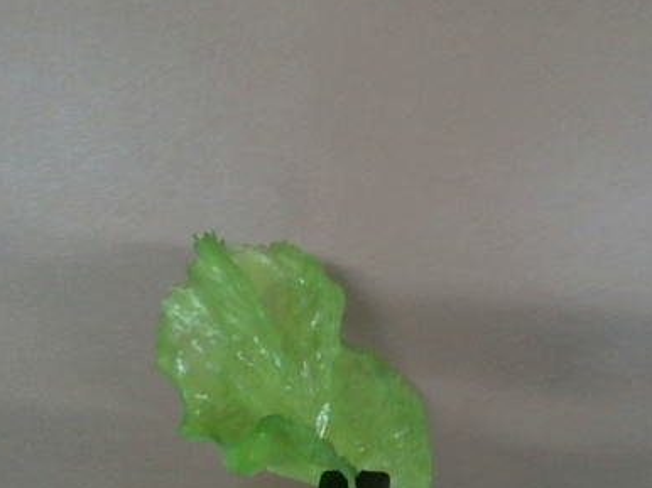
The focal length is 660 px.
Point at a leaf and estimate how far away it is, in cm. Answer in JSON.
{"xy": [287, 375], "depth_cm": 19.9}
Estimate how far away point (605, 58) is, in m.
0.252
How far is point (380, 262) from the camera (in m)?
0.248
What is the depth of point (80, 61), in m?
0.230
